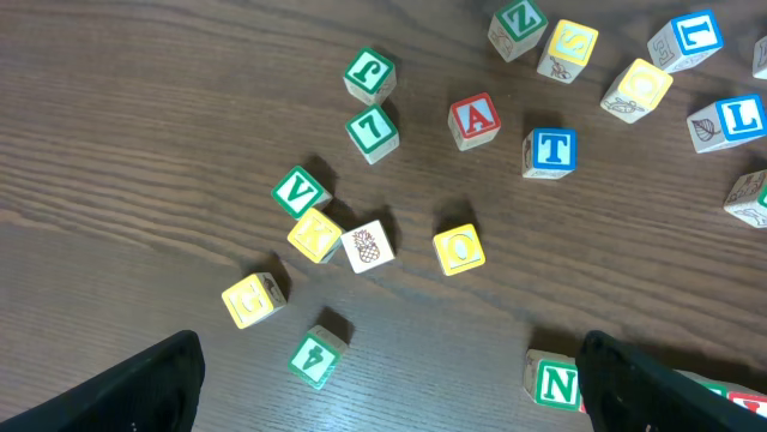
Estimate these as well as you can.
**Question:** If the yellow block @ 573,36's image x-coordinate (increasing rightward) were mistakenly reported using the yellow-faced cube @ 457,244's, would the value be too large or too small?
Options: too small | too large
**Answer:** too small

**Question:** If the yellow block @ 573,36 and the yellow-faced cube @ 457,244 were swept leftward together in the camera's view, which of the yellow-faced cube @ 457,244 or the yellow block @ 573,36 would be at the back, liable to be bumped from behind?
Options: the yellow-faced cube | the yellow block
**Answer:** the yellow block

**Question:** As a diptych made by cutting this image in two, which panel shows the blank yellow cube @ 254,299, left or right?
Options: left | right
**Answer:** left

